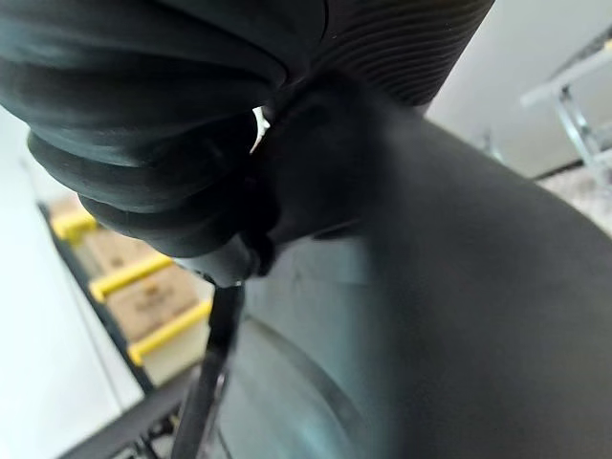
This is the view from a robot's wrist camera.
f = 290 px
[request] What's the depth of the spot at pixel x=369, y=33 in this frame? Round it.
[reply] Somewhere near 8cm.
[request] Nearer to camera: the spot at pixel x=219, y=373, or the spot at pixel x=394, y=421?
[reply] The closer one is the spot at pixel x=394, y=421.
[request] How far into the scene is the spot at pixel x=582, y=350, counting from the camera? Round it.
[reply] About 9cm.
